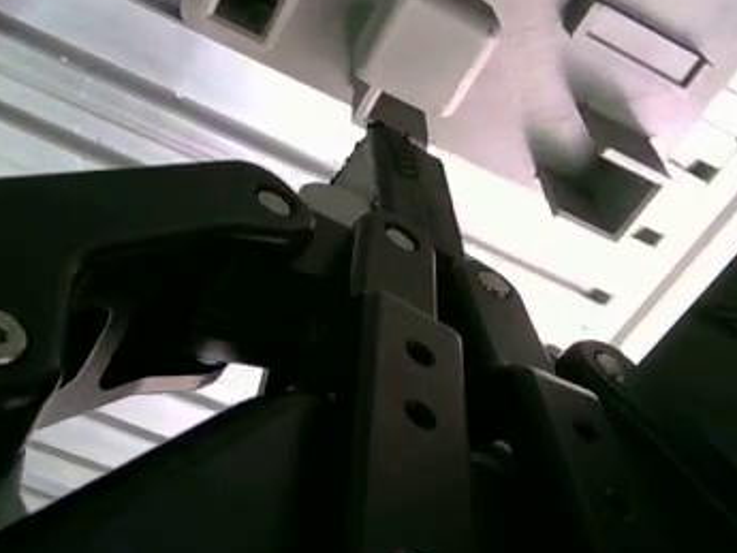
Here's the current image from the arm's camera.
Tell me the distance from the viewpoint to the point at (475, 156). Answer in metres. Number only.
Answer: 0.376
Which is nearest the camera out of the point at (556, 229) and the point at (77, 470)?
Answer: point at (556, 229)
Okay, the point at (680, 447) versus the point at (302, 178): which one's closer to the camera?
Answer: point at (680, 447)
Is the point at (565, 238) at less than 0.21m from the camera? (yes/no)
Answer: no
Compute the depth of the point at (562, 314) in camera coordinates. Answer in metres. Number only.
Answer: 0.434
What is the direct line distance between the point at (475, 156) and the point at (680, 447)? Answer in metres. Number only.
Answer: 0.272
